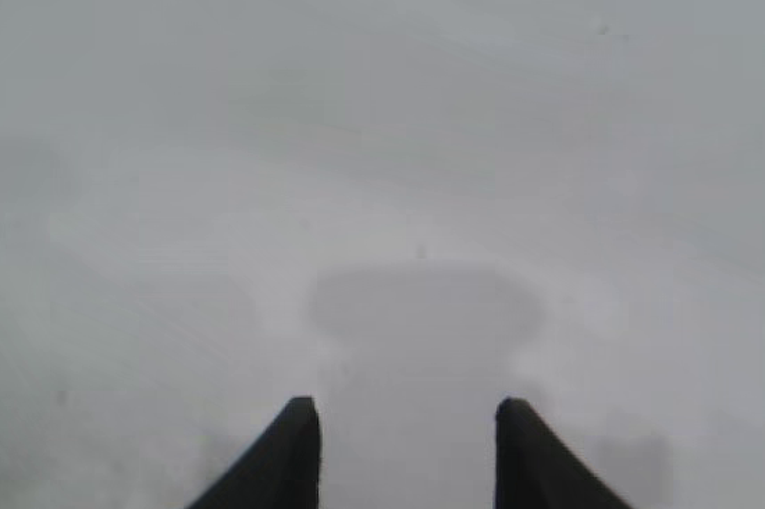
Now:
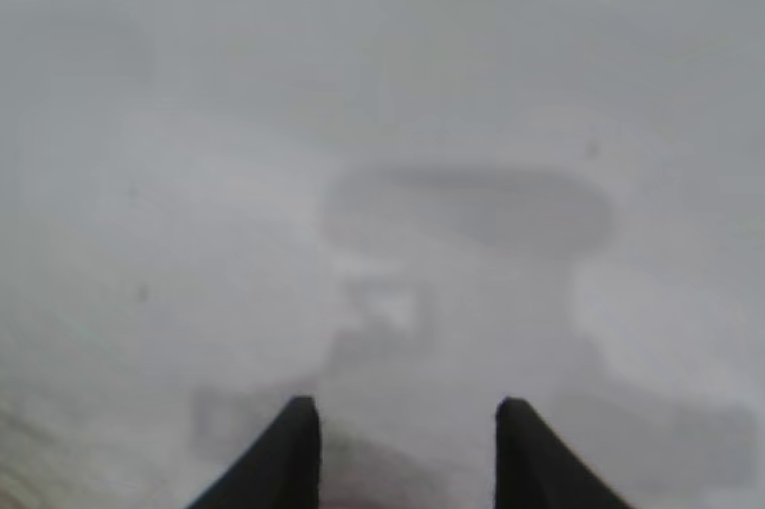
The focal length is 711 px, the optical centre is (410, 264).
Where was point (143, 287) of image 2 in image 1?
[67, 385]
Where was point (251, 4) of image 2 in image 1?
[153, 153]
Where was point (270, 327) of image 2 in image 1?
[176, 410]
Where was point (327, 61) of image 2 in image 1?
[216, 193]
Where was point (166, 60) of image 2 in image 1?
[85, 200]
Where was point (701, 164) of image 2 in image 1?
[507, 255]
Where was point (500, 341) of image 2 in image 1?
[364, 404]
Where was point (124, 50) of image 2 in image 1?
[50, 194]
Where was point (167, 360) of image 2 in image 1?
[88, 446]
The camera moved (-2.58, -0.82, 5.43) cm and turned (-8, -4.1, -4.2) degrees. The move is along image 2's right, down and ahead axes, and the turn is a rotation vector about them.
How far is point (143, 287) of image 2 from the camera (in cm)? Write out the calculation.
In image 1: (67, 385)
Lens distortion: small
With the camera's turn undone = (67, 385) rotated by (8, 4.1, 4.2) degrees = (127, 260)
Shift in y = 260 - 287 = -27 px
Pixels from centre = 260 - 264 = -4 px
Depth = (focal length · move down - pixels from centre · move ahead) / shift = (711 · (-0.82) - (-4) · 5.43) / (-27) = (-583.02 - (-21.72)) / (-27) = -561.3 / (-27) = 20.8 cm
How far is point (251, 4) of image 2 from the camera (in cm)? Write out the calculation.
In image 1: (153, 153)
Lens distortion: small
With the camera's turn undone = (153, 153) rotated by (8, 4.1, 4.2) degrees = (214, 35)
Shift in x = 214 - 251 = -37 px
Pixels from centre = 214 - 410 = -196 px
Depth = (focal length · move right - pixels from centre · move ahead) / shift = (711 · (-2.58) - (-196) · 5.43) / (-37) = (-1834.38 - (-1064.28)) / (-37) = -770.1 / (-37) = 20.8 cm
